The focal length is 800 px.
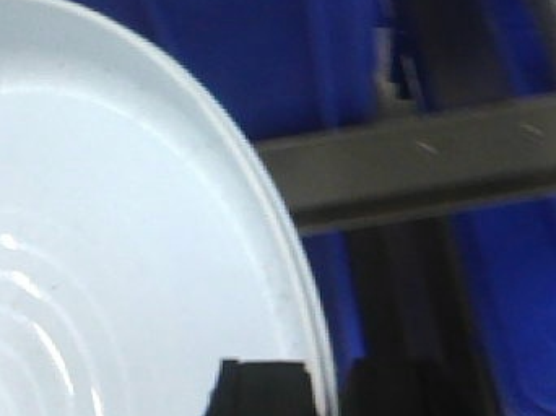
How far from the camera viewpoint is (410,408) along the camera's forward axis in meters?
0.10

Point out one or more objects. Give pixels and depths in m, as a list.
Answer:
- plate (17, 325): 0.147 m

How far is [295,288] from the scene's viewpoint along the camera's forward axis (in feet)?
0.43

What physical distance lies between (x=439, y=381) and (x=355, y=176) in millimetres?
256

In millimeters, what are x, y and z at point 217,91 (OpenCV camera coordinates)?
(-28, -54, 371)

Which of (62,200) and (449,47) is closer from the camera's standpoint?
(62,200)

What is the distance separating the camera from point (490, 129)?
0.34m

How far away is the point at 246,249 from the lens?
13.6 cm

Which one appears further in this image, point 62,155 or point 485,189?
point 485,189

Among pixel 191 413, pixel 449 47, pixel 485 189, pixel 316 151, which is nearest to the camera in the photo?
pixel 191 413

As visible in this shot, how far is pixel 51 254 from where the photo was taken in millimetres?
147

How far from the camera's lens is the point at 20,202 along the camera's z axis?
15.1 cm

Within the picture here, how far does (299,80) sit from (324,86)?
1.4 cm

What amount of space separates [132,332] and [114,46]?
53 mm

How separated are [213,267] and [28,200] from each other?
40mm

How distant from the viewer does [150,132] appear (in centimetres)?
14.4

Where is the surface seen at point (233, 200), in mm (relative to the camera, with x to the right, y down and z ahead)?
(-8, -1, 138)

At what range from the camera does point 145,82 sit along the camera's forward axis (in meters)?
0.14
